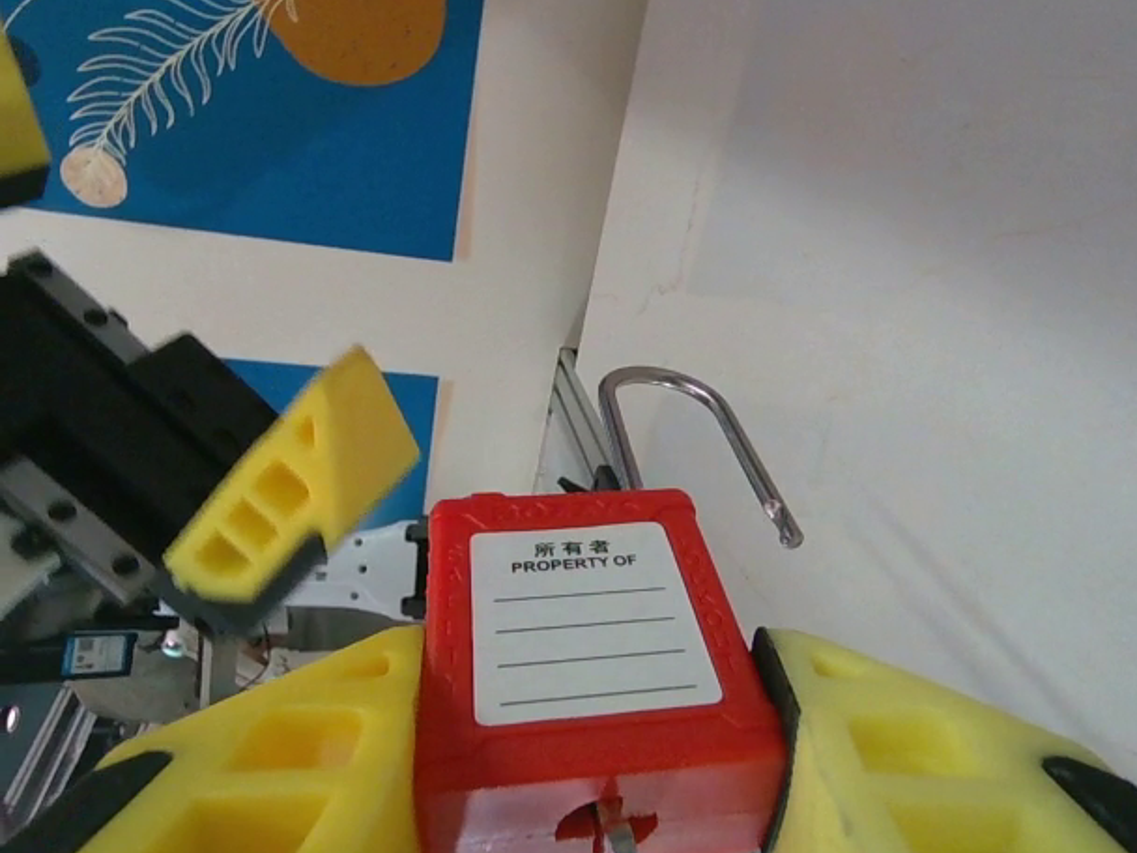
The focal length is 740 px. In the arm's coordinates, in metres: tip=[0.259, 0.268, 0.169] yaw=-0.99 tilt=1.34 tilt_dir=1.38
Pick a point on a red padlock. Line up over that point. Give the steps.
Red padlock: pixel (595, 663)
Spot straight below the gripper: right of the image
Gap right in the image ≈ 0.013 m (measured parallel to the ground, though from here the point appears left of the landing spot)
Gap up in the image ≈ 0.002 m
Image right, in the arm's axes = (cos(yaw), sin(yaw)) = (cos(-0.99), sin(-0.99)) = (0.549, -0.836)
Image up, in the arm's axes = (-sin(yaw), cos(yaw)) = (0.836, 0.549)
Move = gap right · image right + gap up · image up = 0.013 · (0.549, -0.836) + 0.002 · (0.836, 0.549) = (0.009, -0.010) m
New position = tip + move = (0.259, 0.268) + (0.009, -0.010) = (0.268, 0.258) m
Distance to move = √(0.009² + (-0.010)²) = 0.013 m
Lined up already (within 0.02 m)? 0.013 < 0.02, so yes
